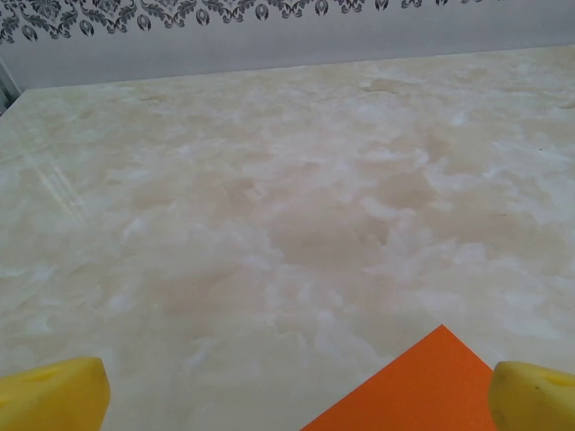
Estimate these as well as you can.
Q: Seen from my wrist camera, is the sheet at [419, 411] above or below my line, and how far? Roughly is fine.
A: down: 63 mm
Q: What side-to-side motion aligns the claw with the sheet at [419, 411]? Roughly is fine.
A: right: 51 mm
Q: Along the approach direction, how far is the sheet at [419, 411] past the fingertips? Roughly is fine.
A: about 43 mm
